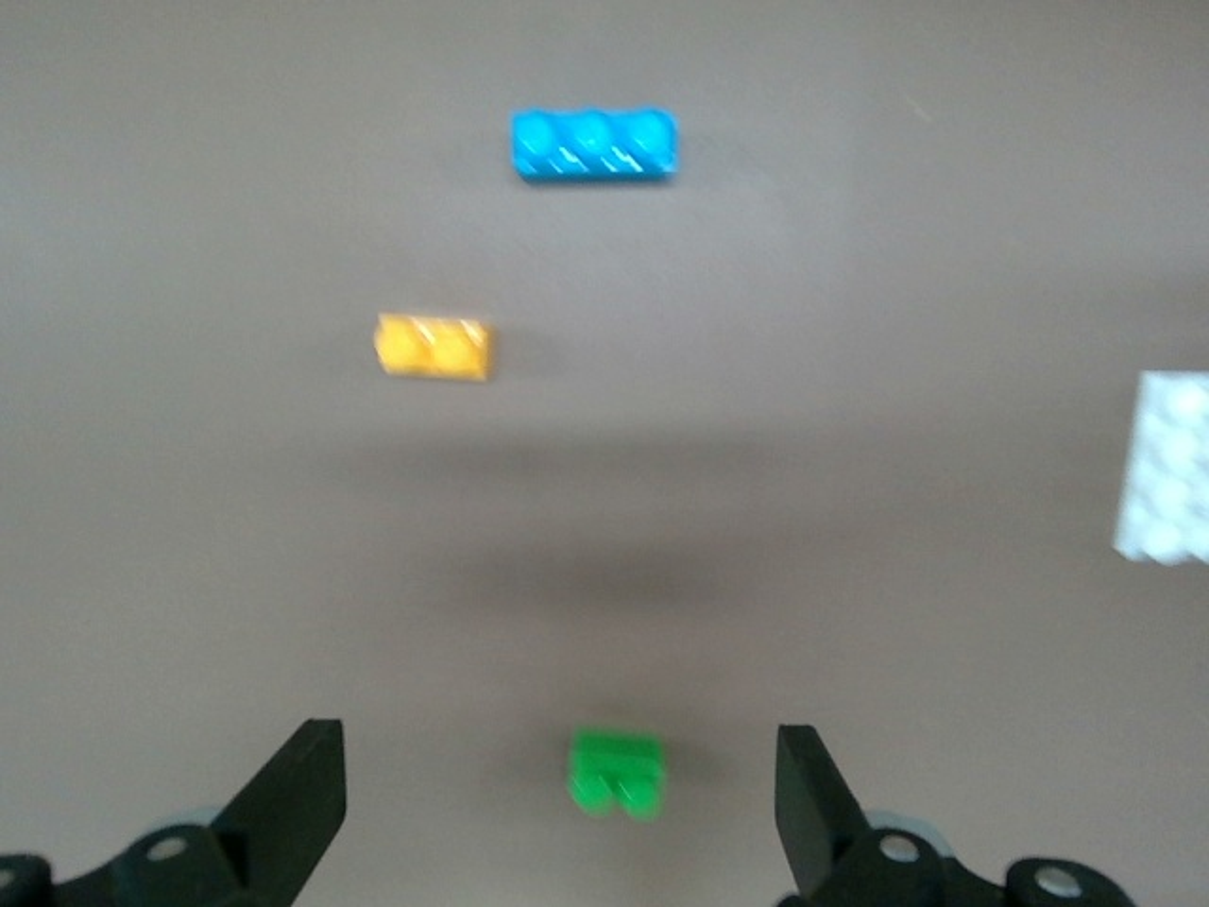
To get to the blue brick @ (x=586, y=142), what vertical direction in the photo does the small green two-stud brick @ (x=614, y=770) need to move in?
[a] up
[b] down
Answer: [a] up
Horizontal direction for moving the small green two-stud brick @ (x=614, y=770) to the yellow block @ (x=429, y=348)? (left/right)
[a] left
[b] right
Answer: [a] left
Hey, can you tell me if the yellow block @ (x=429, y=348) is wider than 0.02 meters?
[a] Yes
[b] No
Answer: [a] Yes
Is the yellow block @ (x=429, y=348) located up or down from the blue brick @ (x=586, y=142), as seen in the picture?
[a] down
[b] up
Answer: [a] down
